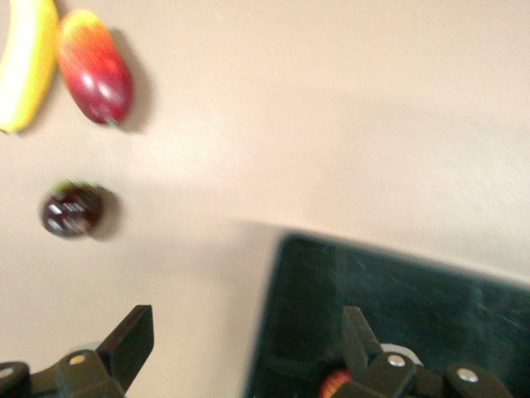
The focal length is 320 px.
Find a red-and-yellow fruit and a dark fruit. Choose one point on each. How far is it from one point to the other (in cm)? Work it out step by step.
Red-and-yellow fruit: pixel (95, 67), depth ≈ 31.8 cm
Dark fruit: pixel (70, 210), depth ≈ 33.3 cm
Offset in the image plane ≈ 14.7 cm
Depth offset = 33.3 - 31.8 = 1.5 cm
Distance = √(offset in the image plane² + depth offset²) = √(14.7² + 1.5²) = 14.8 cm
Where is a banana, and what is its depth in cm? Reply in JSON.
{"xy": [25, 62], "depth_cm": 36.1}
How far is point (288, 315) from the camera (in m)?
0.348
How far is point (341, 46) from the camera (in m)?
0.331
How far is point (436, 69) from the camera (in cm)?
31.7
